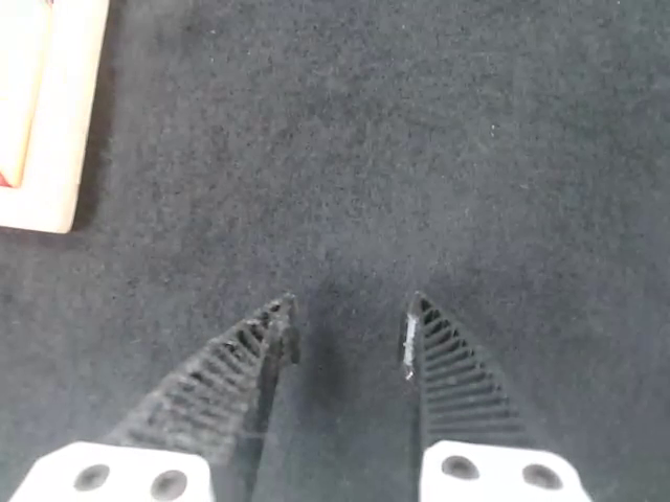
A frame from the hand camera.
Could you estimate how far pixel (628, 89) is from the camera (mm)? 149 mm
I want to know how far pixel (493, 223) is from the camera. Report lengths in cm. 14.4 cm
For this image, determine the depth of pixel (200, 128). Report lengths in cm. 14.0 cm
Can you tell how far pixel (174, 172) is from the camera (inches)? 5.5 in
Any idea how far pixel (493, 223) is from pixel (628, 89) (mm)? 61 mm
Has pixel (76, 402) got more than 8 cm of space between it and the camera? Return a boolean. true
